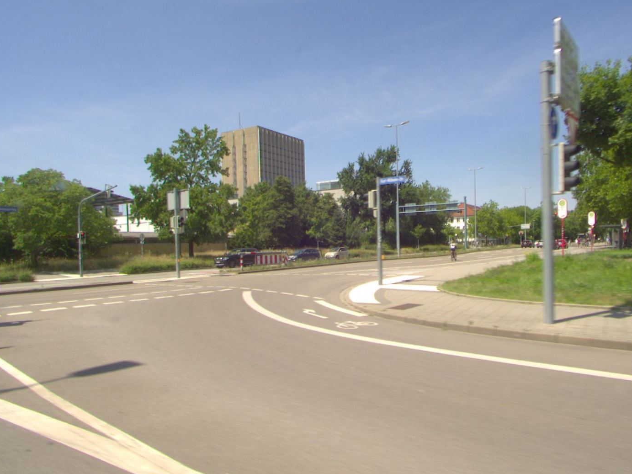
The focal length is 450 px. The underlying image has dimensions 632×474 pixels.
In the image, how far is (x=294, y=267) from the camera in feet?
94.5

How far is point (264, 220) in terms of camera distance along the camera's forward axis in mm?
67766

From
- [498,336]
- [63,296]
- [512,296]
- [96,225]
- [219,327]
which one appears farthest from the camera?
[96,225]

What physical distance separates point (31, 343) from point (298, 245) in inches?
2394

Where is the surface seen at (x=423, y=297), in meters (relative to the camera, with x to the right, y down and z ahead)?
(2.94, 1.58, 12.02)

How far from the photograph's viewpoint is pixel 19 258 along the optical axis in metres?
45.9

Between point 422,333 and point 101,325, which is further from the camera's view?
point 101,325

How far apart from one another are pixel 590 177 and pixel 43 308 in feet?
202

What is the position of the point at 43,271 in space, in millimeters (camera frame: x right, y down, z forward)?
(-21492, 2659, 36656)

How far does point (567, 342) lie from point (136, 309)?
9.46 metres

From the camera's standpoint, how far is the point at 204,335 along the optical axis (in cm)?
805

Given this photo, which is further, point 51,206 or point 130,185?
point 130,185

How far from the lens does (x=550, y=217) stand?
796cm

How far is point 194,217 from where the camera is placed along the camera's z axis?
47.3 meters

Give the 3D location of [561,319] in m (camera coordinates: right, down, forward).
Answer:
(4.69, 1.52, 8.29)

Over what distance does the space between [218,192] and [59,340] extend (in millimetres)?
44442

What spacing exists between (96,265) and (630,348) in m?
41.2

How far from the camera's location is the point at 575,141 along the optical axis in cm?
849

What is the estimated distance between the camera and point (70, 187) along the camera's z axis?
120 feet

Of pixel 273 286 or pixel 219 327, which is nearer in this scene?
pixel 219 327

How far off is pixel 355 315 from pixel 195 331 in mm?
3642

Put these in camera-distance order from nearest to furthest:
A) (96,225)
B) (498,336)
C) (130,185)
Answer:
(498,336) → (96,225) → (130,185)

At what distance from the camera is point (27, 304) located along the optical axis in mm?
12699
